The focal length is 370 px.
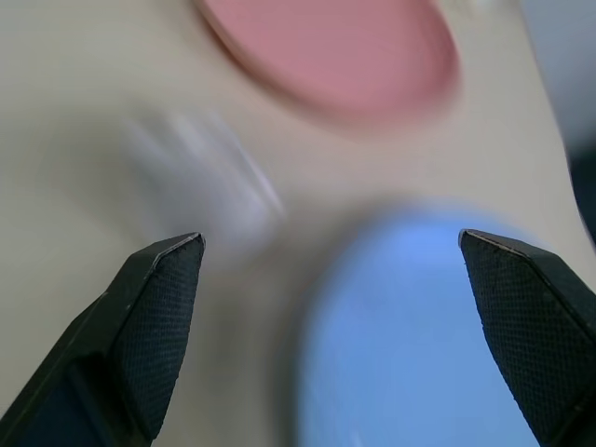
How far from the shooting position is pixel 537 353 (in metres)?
0.07

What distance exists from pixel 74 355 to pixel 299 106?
0.18 metres

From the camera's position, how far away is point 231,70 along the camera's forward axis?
199mm

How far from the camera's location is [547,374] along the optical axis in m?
0.07

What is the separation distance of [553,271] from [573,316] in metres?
0.01

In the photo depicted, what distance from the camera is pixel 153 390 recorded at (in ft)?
0.22

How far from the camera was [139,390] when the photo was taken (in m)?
0.06

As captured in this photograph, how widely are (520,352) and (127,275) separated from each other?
0.08 m

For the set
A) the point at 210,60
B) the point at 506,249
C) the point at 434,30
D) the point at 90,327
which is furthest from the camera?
the point at 434,30

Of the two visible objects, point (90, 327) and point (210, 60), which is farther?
point (210, 60)

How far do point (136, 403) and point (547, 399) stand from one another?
73 millimetres

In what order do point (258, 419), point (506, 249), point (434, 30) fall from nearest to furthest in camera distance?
point (506, 249) < point (258, 419) < point (434, 30)

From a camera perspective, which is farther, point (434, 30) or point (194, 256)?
point (434, 30)

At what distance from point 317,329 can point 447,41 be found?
0.28 m

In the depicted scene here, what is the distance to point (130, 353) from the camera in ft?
0.20

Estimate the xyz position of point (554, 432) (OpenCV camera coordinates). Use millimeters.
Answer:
(46, 37, 65)

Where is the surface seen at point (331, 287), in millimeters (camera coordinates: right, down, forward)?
(15, 25, 151)

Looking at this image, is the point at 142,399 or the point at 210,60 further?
the point at 210,60

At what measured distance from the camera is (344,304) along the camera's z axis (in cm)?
14.7

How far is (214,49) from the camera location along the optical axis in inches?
7.89

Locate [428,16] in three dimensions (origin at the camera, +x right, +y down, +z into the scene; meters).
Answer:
(0.114, -0.179, 0.312)

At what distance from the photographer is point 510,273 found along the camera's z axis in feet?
0.25

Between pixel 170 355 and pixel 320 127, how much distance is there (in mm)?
160
